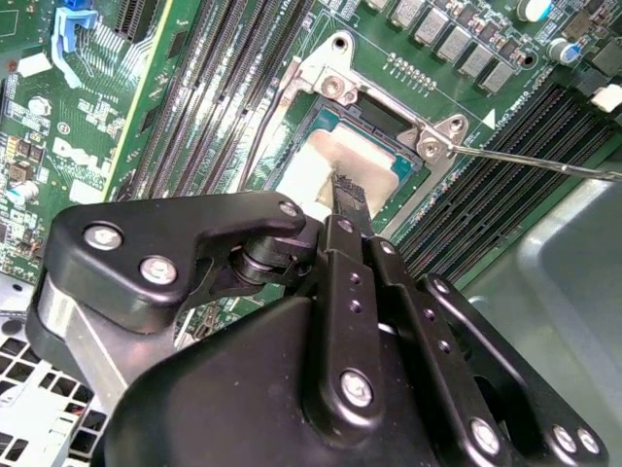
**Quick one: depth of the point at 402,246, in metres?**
0.186m from the camera.

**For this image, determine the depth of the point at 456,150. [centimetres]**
Around 15.2cm.

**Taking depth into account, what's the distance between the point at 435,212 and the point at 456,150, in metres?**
About 0.031m apart.

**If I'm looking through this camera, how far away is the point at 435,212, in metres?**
I'd say 0.172m.

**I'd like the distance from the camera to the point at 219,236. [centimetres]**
I'd estimate 9.3cm.

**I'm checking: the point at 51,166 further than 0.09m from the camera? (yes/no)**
Yes

